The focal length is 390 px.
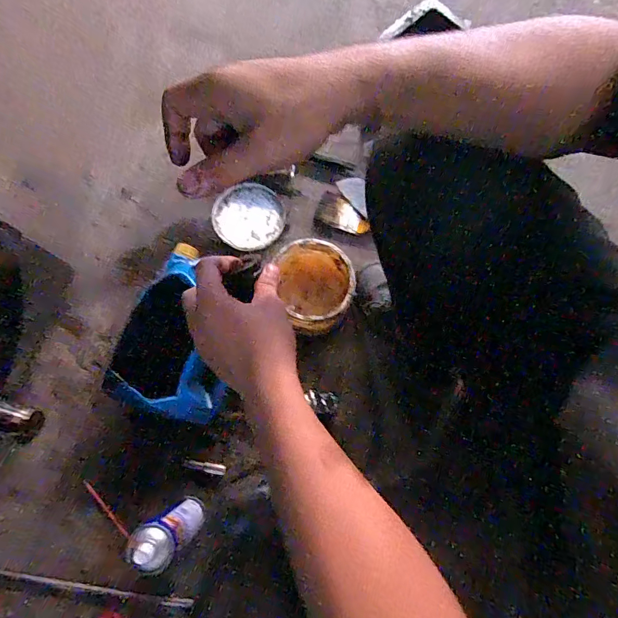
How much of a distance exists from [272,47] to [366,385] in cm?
103.1

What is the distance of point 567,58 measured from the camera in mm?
281

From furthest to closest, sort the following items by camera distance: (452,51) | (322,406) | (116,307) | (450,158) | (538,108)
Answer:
(116,307)
(322,406)
(450,158)
(538,108)
(452,51)

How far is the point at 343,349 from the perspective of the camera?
2.494 ft

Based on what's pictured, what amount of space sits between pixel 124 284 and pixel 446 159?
27.08 inches

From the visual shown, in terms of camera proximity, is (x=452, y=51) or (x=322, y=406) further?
(x=322, y=406)

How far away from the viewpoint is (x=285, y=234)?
855 millimetres

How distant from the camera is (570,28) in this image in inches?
10.83

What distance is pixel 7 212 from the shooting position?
85.6cm

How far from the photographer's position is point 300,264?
775 millimetres

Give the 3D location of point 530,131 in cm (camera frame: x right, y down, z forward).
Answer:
(18.1, -14.5, 31.7)

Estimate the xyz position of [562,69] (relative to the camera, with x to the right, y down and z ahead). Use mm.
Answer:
(185, -174, 284)

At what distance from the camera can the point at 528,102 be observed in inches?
11.89

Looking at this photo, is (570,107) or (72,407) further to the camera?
(72,407)

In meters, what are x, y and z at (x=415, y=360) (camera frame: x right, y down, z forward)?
(0.126, 0.061, 0.456)

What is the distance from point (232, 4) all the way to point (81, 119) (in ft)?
1.751

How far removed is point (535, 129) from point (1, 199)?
1.011 meters

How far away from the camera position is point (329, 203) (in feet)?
2.783

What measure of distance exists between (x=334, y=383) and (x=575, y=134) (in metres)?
0.550

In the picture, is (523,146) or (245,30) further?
(245,30)

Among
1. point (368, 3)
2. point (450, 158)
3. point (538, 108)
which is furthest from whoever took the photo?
point (368, 3)

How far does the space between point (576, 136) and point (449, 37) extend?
0.130m

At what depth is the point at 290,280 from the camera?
0.773 meters
